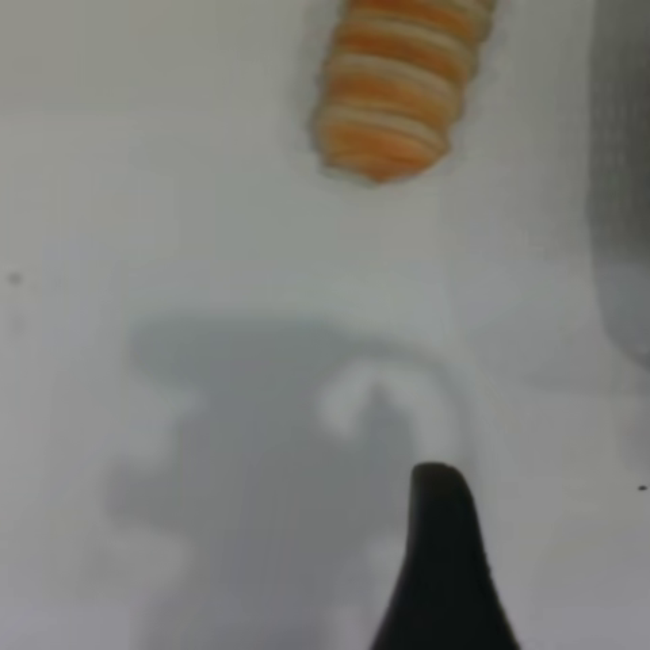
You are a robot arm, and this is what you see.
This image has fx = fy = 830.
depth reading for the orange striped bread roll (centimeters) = 35
